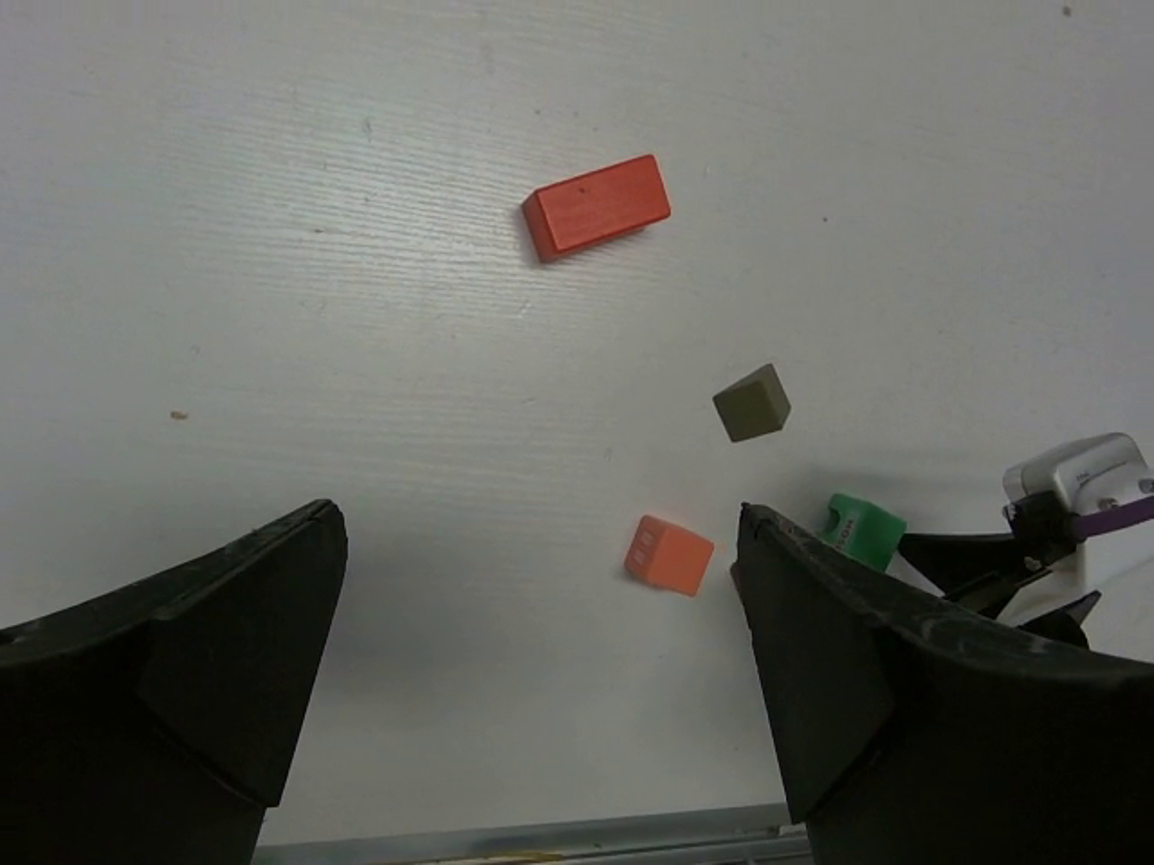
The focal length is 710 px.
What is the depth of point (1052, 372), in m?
0.436
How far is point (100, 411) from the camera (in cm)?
30.0
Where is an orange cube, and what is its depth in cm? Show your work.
Position in the image: (668, 557)
Endpoints: (633, 543), (704, 570)
Span in the image = sqrt((704 - 633)^2 + (570 - 543)^2) = 76 px
True span: about 3.8 cm
Depth = focal length * true span / span in the image = 710 * 3.8 / 76 = 35.5 cm
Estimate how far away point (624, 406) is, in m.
0.364
